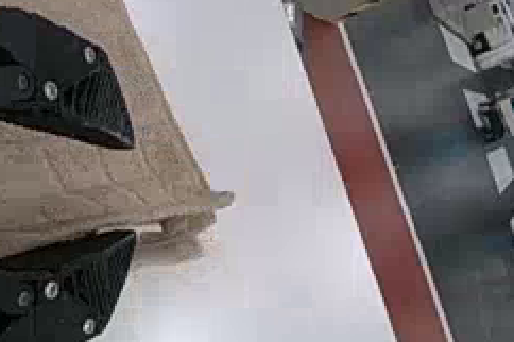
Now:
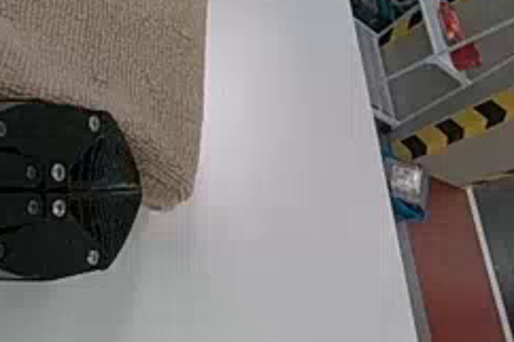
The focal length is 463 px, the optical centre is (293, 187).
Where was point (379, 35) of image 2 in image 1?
out of view
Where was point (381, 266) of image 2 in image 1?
[267, 3]
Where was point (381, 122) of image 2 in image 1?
out of view
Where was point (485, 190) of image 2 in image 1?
[355, 24]
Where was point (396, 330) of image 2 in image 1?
[285, 48]
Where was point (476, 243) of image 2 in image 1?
[352, 75]
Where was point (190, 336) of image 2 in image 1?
[141, 15]
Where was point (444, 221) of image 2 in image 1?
[322, 58]
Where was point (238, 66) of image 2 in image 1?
out of view
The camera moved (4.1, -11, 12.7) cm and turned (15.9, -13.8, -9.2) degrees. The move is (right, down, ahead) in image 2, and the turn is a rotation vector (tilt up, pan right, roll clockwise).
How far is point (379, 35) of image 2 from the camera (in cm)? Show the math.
Match in image 1: out of view, so can't triangulate
Depth by eye ≈ 241.8 cm
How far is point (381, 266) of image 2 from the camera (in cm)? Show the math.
Match in image 1: (267, 3)
Lens distortion: small
Without the rotation = (267, 3) rotated by (-15.9, 13.8, 9.2) degrees = (396, 145)
Disparity in y = 145 − 266 = -121 px
Pixels from centre = 145 − 187 = -42 px
Depth = (focal length × move down − pixels from centre × move ahead) ÷ disparity = (463 × (-11) − (-42) × 12.7) ÷ (-121) = (-5093 − (-533.4)) ÷ (-121) = -4559.6 ÷ (-121) = 37.7 cm
